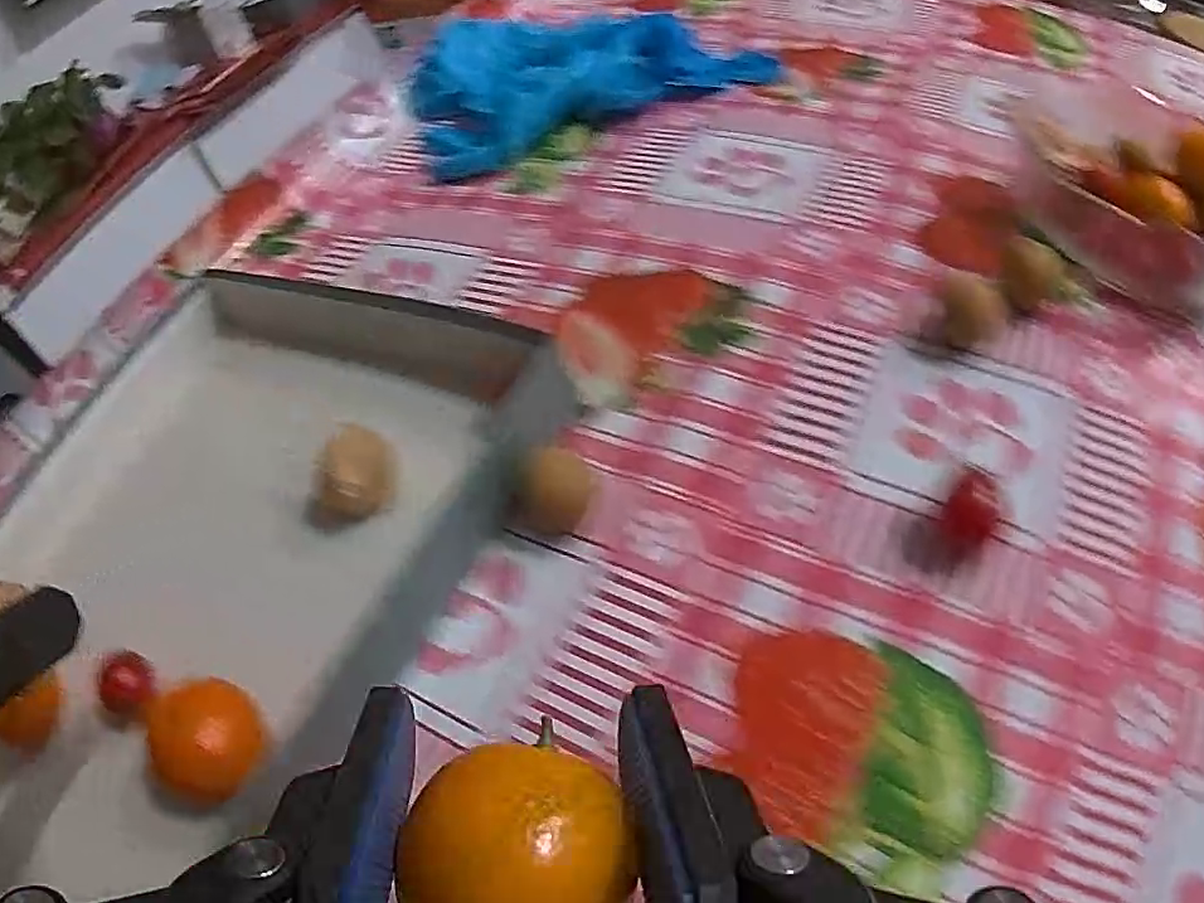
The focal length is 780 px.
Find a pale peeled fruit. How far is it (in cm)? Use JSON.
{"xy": [353, 471], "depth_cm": 25.3}
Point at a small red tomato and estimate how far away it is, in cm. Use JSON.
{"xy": [969, 516], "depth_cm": 18.9}
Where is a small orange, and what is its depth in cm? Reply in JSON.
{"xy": [205, 733], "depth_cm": 20.0}
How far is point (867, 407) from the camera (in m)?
0.239
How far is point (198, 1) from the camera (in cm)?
144.6
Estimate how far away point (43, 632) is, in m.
0.161
